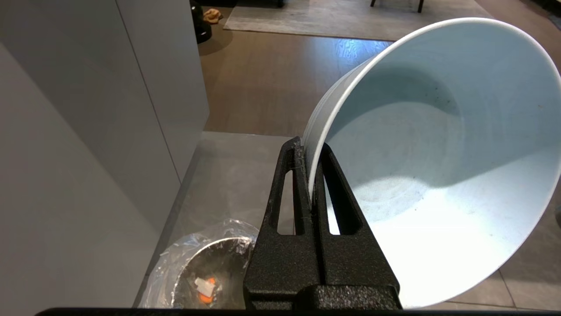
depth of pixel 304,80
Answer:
About 1.452 metres.
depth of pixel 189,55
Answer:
About 0.827 metres.
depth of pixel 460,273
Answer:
About 0.178 metres.
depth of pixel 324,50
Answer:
About 1.684 metres.
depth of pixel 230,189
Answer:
About 0.966 metres.
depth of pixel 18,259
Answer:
About 0.344 metres.
